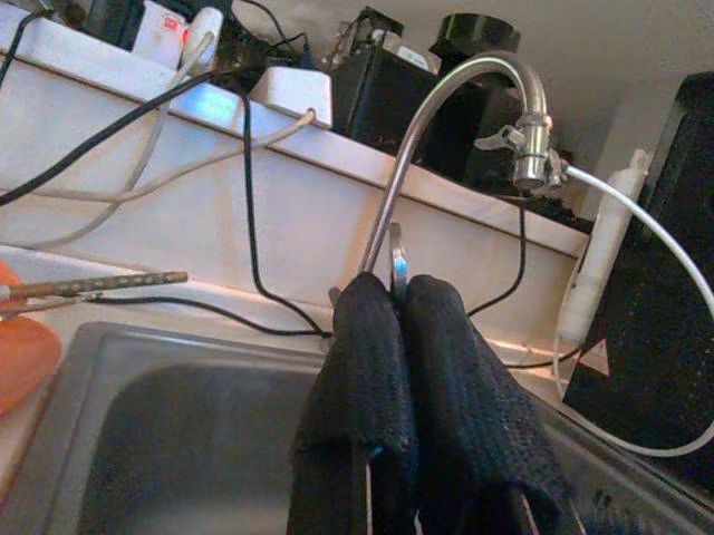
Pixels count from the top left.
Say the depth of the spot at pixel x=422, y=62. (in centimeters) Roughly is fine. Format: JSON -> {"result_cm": 64}
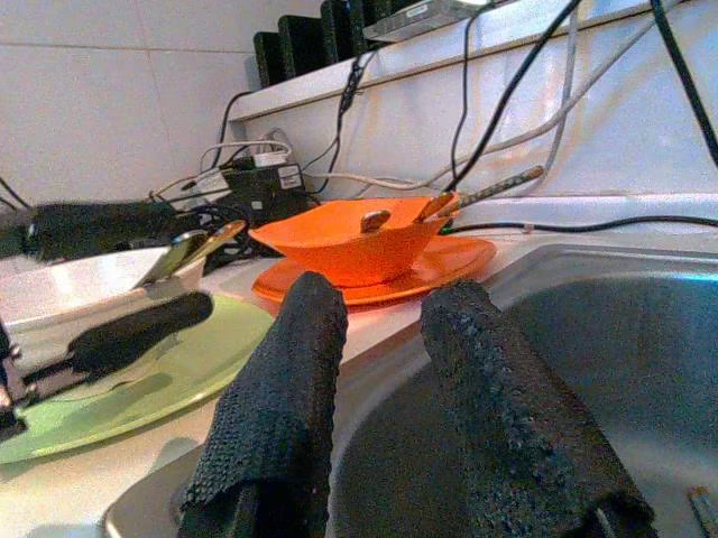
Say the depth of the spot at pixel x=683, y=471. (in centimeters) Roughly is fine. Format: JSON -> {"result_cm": 35}
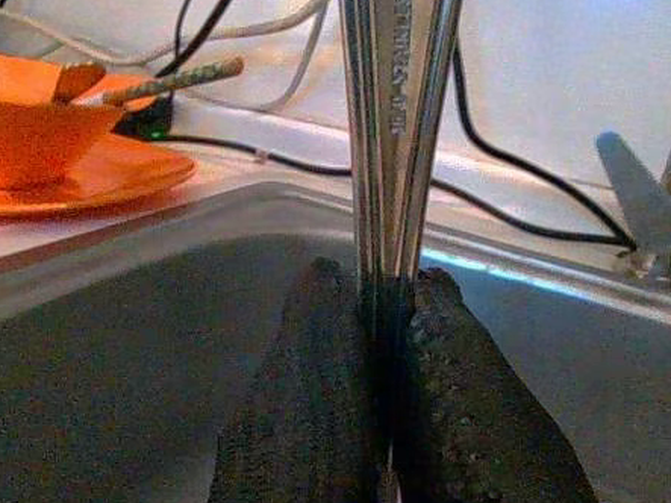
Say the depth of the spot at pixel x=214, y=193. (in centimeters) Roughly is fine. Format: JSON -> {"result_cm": 40}
